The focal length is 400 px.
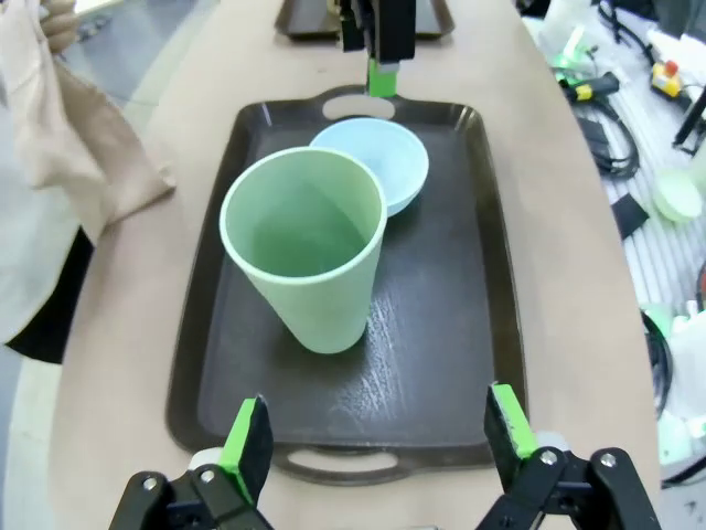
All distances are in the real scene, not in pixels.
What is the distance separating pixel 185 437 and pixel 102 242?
0.253m

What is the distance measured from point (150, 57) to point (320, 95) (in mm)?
2444

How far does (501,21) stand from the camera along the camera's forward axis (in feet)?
1.953

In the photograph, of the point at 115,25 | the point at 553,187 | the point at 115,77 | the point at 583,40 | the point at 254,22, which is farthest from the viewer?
the point at 115,25

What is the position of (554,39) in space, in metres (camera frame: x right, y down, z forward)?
(0.483, -0.553, 0.759)

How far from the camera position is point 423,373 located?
32.0cm

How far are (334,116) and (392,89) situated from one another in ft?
0.595

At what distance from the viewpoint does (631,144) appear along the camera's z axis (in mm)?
642

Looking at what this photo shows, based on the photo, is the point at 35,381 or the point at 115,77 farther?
the point at 115,77

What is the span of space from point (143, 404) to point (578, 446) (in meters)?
0.387

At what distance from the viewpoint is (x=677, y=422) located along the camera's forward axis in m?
0.387

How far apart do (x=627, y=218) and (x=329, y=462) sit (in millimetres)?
591

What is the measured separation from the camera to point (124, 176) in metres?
0.390

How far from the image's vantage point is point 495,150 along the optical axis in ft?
1.444

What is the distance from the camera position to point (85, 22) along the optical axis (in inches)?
91.41

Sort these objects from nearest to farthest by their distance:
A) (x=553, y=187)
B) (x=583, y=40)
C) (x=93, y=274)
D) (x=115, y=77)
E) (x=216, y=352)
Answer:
(x=216, y=352) < (x=93, y=274) < (x=553, y=187) < (x=583, y=40) < (x=115, y=77)

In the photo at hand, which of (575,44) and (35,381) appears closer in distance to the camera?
(575,44)

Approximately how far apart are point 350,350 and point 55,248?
1.305 feet

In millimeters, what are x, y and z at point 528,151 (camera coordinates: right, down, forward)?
(214, -144, 440)

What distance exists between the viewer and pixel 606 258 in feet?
1.216

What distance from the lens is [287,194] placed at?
9.58 inches

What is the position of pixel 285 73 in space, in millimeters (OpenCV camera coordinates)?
(-95, -279, 517)
